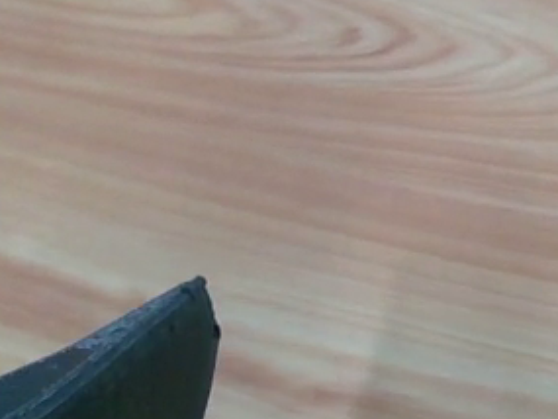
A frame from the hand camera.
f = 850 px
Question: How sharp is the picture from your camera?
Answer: Soft and slightly blurry

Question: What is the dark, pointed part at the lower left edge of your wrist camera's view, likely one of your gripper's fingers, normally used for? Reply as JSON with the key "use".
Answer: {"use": "gripping and holding objects"}

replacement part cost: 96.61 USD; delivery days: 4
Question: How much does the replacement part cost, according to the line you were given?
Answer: 96.61 USD

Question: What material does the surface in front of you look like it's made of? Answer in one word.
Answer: Wood

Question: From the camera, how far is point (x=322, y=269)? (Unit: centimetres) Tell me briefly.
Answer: The camera is 26.8 centimeters from point (x=322, y=269).

